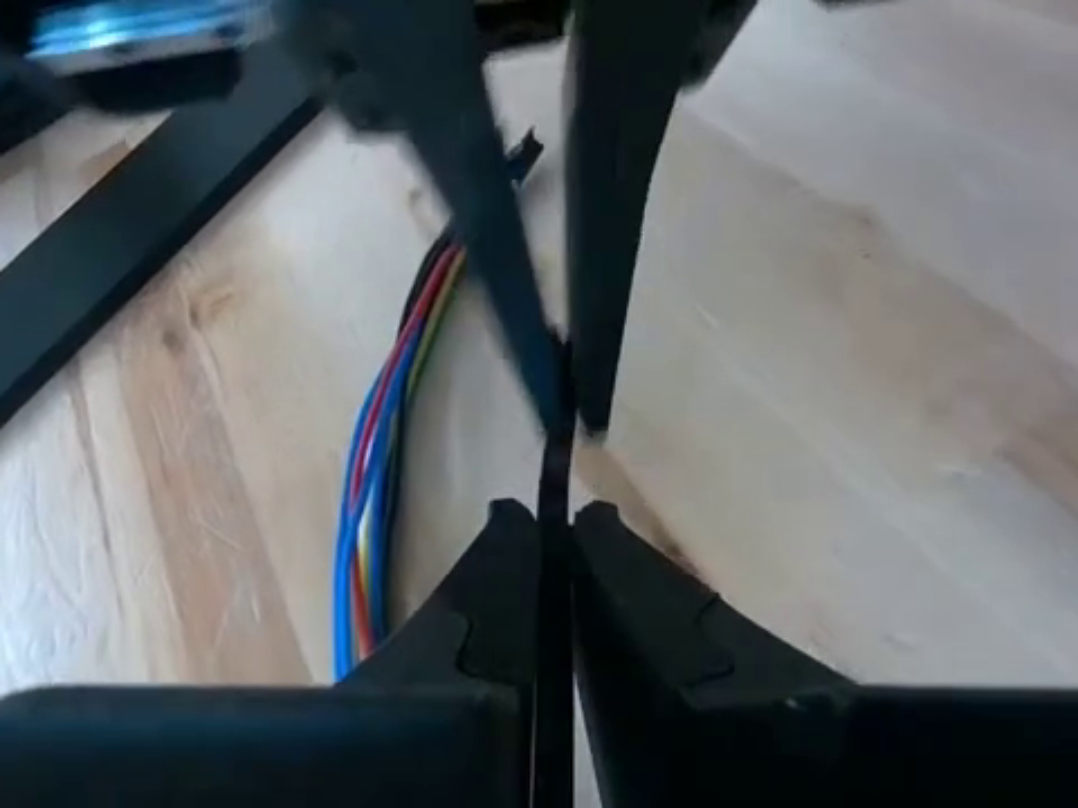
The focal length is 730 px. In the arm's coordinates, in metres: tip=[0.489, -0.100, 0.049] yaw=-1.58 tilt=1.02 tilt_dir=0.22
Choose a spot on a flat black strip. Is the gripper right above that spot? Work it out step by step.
Flat black strip: pixel (14, 337)
Where the gripper would land: (628, 644)
Error right in the image ≈ -0.206 m
Error up in the image ≈ 0.126 m
Image right, in the arm's axes = (cos(yaw), sin(yaw)) = (cos(-1.58), sin(-1.58)) = (-0.009, -1.000)
Image up, in the arm's axes = (-sin(yaw), cos(yaw)) = (1.000, -0.009)
Move = error right × image right + error up × image up = -0.206 × (-0.009, -1.000) + 0.126 × (1.000, -0.009) = (0.128, 0.205) m
New position = tip + move = (0.489, -0.100) + (0.128, 0.205) = (0.617, 0.105) m
Length of the move = √(0.128² + 0.205²) = 0.242 m
Lined up (within 0.02 m)? 0.242 ≥ 0.02, so no
